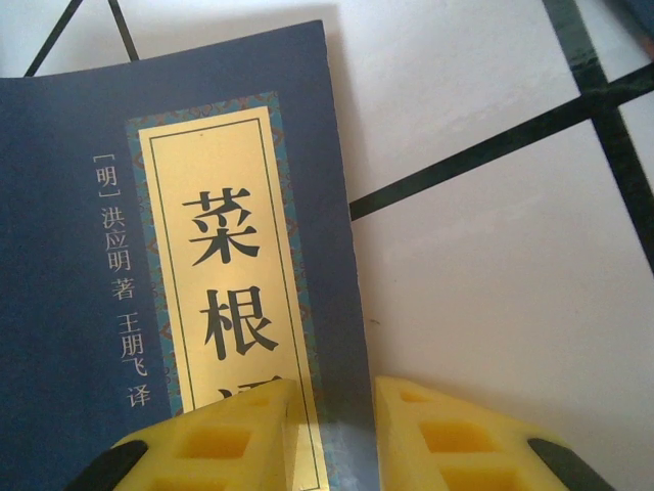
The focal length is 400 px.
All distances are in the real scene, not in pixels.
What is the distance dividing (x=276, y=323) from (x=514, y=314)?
50 millimetres

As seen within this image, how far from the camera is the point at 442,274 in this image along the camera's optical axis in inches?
3.29

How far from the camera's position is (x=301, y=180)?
87 mm

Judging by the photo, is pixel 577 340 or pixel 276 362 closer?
pixel 577 340

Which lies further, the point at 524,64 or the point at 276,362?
the point at 276,362

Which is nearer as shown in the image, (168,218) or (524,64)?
(524,64)

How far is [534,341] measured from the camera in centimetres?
7.6

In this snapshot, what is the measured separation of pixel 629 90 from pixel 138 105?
0.097 m

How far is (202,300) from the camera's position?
0.095 meters

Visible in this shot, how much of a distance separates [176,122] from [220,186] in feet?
0.059

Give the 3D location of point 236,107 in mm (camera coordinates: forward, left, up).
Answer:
(88, 20, 31)

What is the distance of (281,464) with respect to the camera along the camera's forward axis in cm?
7.0

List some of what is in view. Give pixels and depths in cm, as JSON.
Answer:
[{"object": "gold title panel", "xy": [230, 276], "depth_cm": 9.3}]

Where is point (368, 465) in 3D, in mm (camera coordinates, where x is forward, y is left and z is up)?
(91, -9, -49)

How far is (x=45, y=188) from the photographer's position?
4.07 inches

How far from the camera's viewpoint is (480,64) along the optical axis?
72mm

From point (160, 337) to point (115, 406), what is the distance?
2.2 cm

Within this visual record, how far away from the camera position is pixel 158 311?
98 millimetres
